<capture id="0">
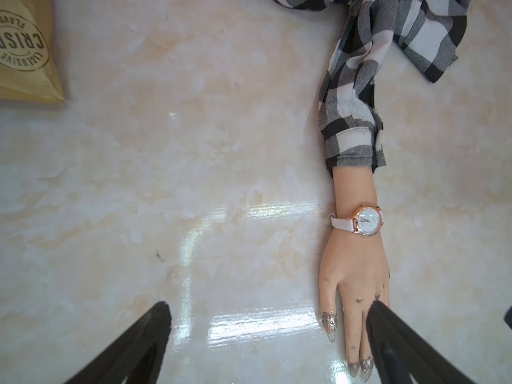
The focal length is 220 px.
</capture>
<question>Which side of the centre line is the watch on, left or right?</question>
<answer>right</answer>
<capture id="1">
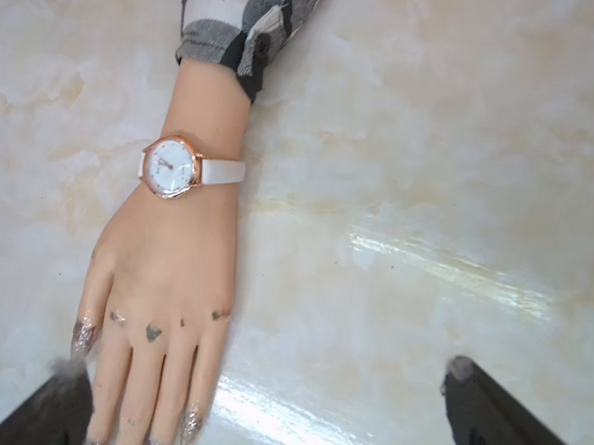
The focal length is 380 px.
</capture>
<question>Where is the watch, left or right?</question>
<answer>left</answer>
